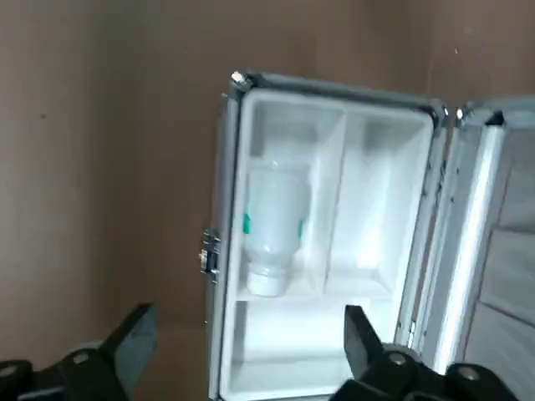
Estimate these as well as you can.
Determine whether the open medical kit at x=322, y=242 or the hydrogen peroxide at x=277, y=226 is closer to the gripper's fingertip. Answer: The hydrogen peroxide.
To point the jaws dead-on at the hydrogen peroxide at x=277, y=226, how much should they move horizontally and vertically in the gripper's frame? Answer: 13 mm right and 28 mm up.
